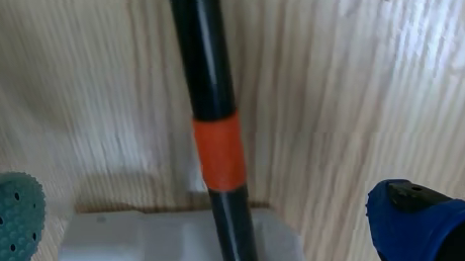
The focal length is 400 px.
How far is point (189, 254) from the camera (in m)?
0.144
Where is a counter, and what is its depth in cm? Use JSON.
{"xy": [34, 70], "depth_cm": 11.4}
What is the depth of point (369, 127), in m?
0.137
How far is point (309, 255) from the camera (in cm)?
17.5
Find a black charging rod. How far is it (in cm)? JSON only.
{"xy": [207, 59], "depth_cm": 9.3}
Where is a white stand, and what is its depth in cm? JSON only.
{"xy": [113, 251], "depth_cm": 13.2}
